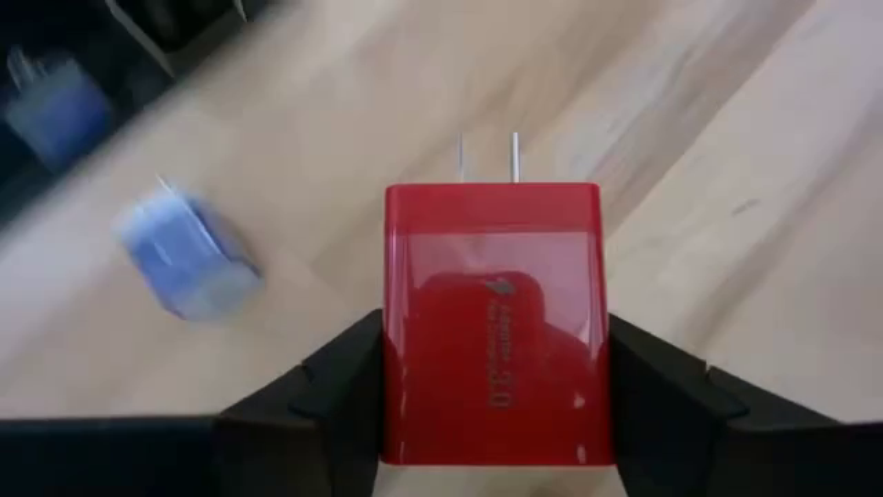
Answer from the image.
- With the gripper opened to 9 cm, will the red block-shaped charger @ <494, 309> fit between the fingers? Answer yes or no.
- yes
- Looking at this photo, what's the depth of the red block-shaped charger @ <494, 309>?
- 8.6 cm
